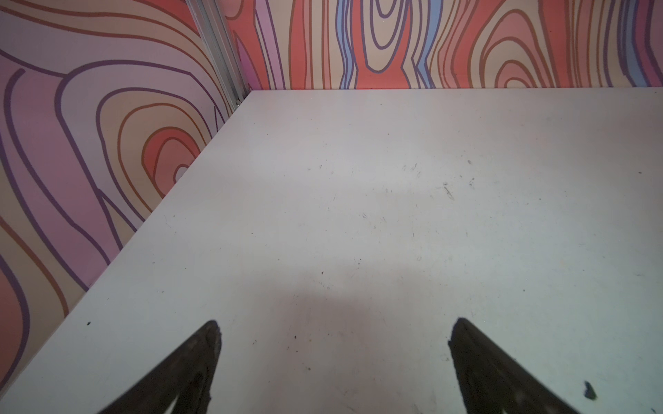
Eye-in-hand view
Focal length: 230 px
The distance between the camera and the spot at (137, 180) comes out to 29.4 cm.
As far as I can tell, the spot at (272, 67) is 42.6 cm from the camera.
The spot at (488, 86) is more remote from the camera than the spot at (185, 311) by 19.7 cm.
